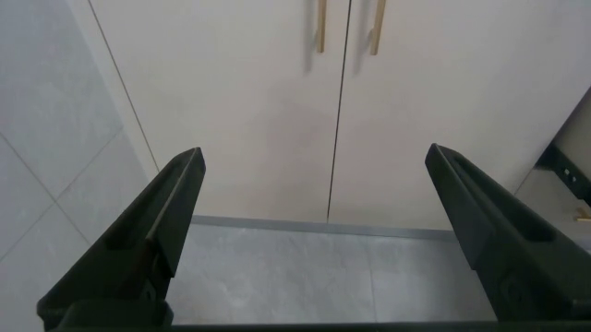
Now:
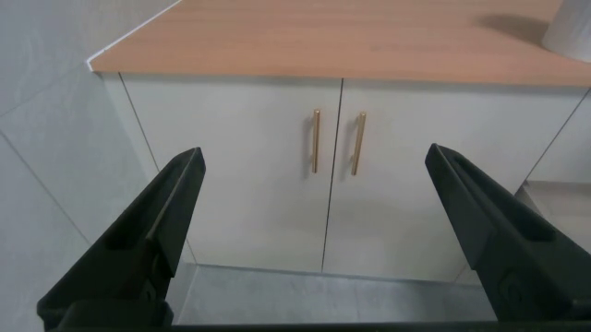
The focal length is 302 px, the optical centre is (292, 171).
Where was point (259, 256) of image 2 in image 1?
[250, 200]
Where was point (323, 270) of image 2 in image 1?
[329, 220]
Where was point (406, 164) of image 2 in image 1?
[444, 39]
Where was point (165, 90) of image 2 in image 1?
out of view
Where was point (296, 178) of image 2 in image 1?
[297, 70]
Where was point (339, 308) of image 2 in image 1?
[348, 267]
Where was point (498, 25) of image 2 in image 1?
out of view
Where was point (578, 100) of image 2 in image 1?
out of view
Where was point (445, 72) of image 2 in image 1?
out of view
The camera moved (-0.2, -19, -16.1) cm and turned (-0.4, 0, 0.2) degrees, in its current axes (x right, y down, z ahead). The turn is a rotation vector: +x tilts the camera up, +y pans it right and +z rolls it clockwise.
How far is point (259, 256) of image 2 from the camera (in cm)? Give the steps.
In image 1: (250, 200)
Lens distortion: small
Corrected for the turn = (250, 200) rotated by (0.4, 0, -0.2) degrees = (250, 198)
Shift in y = 198 - 256 = -58 px
Pixels from centre = 198 - 171 = 27 px
Depth = (focal length * move down - pixels from centre * move ahead) / shift = (302 * (-19) - 27 * (-16.1)) / (-58) = (-5738 - (-434.7)) / (-58) = -5303.3 / (-58) = 91.4 cm
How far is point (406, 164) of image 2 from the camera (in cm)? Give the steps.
In image 1: (444, 39)
Lens distortion: small
Corrected for the turn = (444, 39) rotated by (0.4, 0, -0.2) degrees = (444, 36)
Shift in y = 36 - 164 = -128 px
Pixels from centre = 36 - 171 = -135 px
Depth = (focal length * move down - pixels from centre * move ahead) / shift = (302 * (-19) - (-135) * (-16.1)) / (-128) = (-5738 - 2173.5) / (-128) = -7911.5 / (-128) = 61.8 cm
